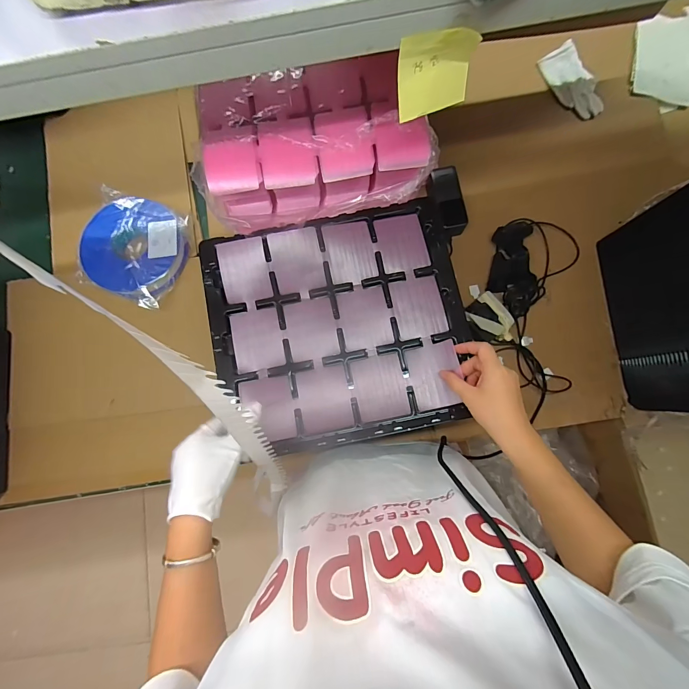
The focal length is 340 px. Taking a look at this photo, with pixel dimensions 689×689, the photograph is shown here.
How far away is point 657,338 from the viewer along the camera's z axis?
580mm

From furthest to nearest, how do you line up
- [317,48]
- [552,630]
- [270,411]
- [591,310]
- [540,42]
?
[540,42], [591,310], [270,411], [317,48], [552,630]

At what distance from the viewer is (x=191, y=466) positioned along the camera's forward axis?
387 millimetres

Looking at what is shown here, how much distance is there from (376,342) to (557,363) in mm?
414

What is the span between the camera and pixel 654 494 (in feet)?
4.22

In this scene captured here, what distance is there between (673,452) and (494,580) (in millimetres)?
1497

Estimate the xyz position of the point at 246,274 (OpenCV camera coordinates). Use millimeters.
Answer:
(-142, -102, 500)

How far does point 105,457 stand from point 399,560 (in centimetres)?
70.5

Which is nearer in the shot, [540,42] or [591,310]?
[591,310]

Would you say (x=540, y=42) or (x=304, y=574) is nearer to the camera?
(x=304, y=574)

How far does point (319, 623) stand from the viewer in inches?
8.68

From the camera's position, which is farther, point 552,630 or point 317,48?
point 317,48

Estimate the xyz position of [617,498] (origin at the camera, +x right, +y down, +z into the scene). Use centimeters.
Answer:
(73.2, 41.4, 92.1)

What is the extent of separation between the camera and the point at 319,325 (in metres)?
0.51

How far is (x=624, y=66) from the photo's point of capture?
71.9 centimetres

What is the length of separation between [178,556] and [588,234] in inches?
34.24

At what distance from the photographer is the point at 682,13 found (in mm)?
735

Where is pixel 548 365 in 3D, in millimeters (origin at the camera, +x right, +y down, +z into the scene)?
(408, 43, 688)

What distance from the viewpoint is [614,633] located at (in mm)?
191

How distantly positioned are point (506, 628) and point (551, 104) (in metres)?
0.92

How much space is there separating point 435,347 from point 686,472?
1.40 meters

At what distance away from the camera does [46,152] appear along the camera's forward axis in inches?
29.98

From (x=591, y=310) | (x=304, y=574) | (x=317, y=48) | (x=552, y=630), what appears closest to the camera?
(x=552, y=630)
